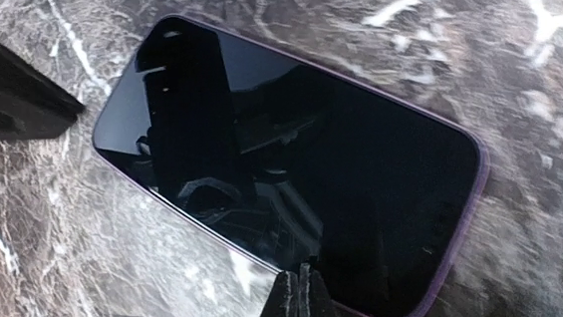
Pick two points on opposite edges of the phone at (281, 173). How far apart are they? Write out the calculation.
Physical size ≈ 7.5 cm
Endpoints: (246, 254), (328, 69)
Apparent size = √((328 − 246)² + (254 − 69)²) = 202 px
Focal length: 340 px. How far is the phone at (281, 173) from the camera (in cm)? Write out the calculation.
Depth = focal length × physical size / apparent size = 340 × 7.5 / 202 = 12.6 cm
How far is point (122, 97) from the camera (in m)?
0.139
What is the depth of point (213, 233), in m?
0.117
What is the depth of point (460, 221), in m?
0.106
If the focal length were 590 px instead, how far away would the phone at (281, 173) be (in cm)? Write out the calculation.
Depth = focal length × physical size / apparent size = 590 × 7.5 / 202 = 21.9 cm
